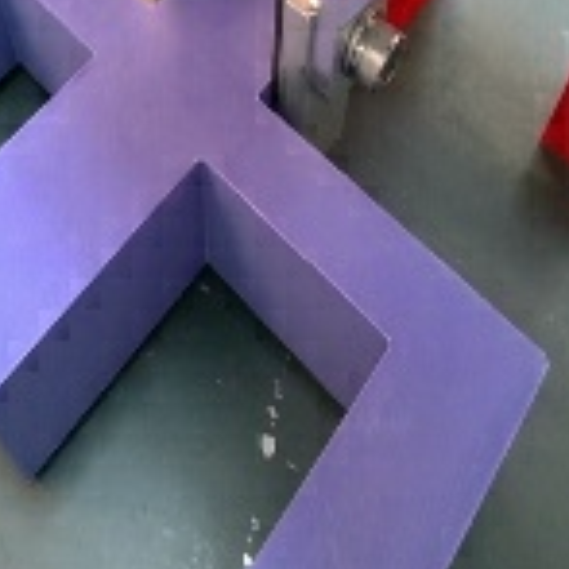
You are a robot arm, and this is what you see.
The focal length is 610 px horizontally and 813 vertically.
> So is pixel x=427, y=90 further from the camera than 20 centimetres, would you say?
no
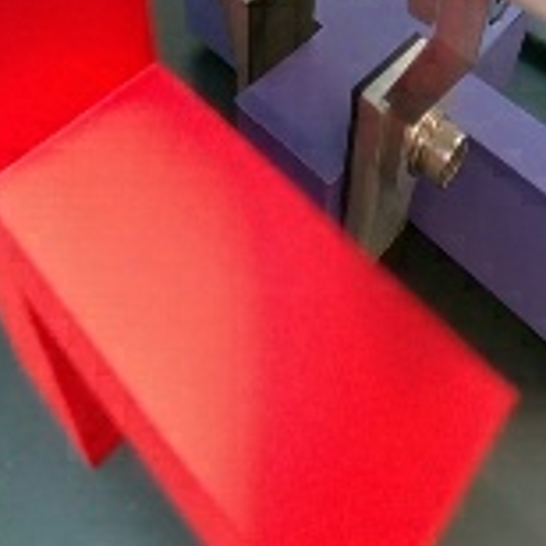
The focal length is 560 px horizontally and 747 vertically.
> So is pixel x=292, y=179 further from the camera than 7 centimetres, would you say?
yes
